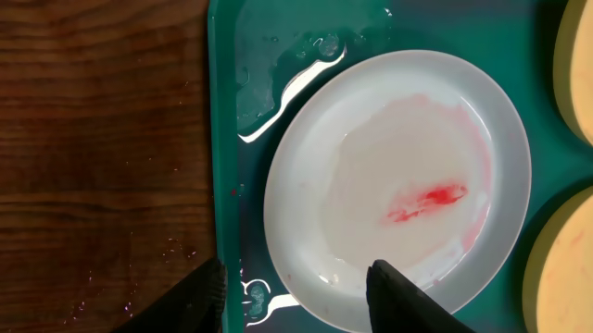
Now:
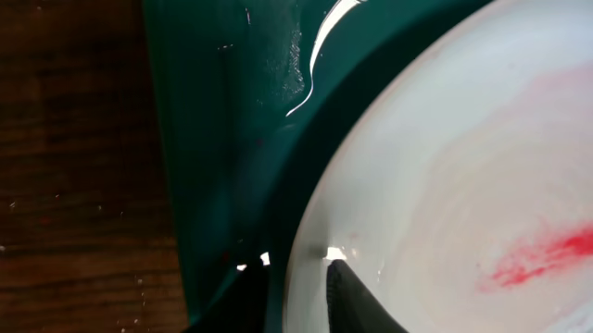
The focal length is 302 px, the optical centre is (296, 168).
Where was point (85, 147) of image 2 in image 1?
[168, 133]
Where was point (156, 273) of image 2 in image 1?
[194, 206]
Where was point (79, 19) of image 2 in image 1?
[174, 74]
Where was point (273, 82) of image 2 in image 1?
[260, 103]
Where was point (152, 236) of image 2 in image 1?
[195, 183]
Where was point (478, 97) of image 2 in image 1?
[362, 111]
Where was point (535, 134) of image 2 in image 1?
[396, 131]
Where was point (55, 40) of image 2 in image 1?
[162, 83]
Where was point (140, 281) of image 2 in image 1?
[185, 211]
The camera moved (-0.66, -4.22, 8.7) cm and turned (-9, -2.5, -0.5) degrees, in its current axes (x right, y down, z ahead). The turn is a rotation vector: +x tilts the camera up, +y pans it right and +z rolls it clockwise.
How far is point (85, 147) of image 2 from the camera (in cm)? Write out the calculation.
Same point in image 1: (168, 133)
Lens distortion: small
Without the rotation = (168, 133) rotated by (9, 2.5, 0.5) degrees = (180, 84)
Disparity in x = 180 − 85 = 95 px
Pixels from centre = 180 − 296 = -116 px
Depth = (focal length × move right − pixels from centre × move ahead) / disparity = (302 × (-0.66) − (-116) × 8.7) / 95 = (-199.32 − (-1009.2)) / 95 = 809.88 / 95 = 8.5 cm
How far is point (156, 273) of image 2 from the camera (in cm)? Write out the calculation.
Same point in image 1: (194, 206)
Lens distortion: small
Without the rotation = (194, 206) rotated by (9, 2.5, 0.5) degrees = (209, 157)
Disparity in y = 157 − 273 = -116 px
Pixels from centre = 157 − 168 = -11 px
Depth = (focal length × move down − pixels from centre × move ahead) / disparity = (302 × (-4.22) − (-11) × 8.7) / (-116) = (-1274.44 − (-95.7)) / (-116) = -1178.74 / (-116) = 10.2 cm
